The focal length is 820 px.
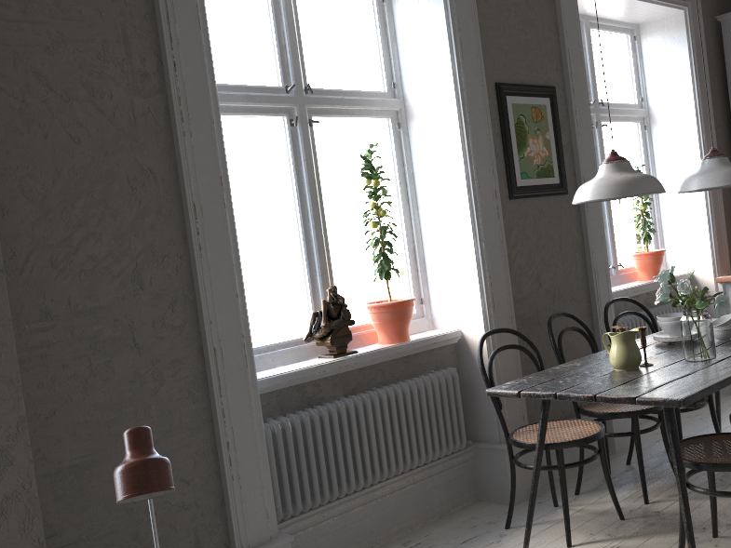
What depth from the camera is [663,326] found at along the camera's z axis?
3927mm

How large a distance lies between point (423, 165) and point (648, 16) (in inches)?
101

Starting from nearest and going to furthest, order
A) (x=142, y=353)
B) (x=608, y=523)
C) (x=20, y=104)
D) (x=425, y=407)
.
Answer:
(x=20, y=104), (x=142, y=353), (x=608, y=523), (x=425, y=407)

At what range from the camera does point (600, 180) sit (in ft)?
10.6

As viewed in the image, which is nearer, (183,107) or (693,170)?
(183,107)

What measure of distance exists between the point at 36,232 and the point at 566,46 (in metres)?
3.15

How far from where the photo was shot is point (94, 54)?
2913 millimetres

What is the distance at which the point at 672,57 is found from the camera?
19.0 feet

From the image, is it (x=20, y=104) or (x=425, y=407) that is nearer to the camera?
(x=20, y=104)

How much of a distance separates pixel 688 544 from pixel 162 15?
269 cm

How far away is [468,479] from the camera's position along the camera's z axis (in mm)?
4272

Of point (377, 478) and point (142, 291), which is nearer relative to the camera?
point (142, 291)

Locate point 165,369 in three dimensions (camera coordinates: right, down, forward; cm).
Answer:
(-71, 34, 301)

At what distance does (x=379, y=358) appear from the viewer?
388 centimetres

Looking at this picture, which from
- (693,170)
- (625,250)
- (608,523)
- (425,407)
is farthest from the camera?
(625,250)

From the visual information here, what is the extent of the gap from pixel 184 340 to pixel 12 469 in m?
0.77

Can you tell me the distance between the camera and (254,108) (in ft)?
12.4

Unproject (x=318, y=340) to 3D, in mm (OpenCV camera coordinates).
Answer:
(-211, 303, 3808)

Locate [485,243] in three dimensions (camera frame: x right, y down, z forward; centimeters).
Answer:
(60, -15, 412)

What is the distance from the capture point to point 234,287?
3174 mm

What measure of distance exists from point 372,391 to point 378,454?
297 mm

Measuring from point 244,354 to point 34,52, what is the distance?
1.26 m

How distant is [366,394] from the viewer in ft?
12.3
